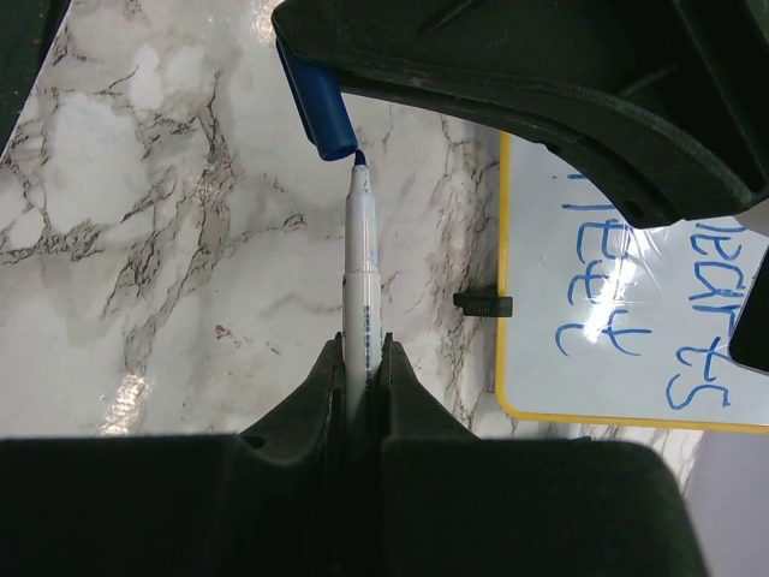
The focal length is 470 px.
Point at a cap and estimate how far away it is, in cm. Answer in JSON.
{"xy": [316, 112], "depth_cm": 12.2}
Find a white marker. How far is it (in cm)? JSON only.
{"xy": [361, 269], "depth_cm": 11.8}
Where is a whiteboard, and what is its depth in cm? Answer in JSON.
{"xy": [536, 378], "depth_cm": 31.7}
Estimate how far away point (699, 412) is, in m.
0.30
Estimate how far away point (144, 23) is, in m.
0.20
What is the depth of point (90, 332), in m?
0.21
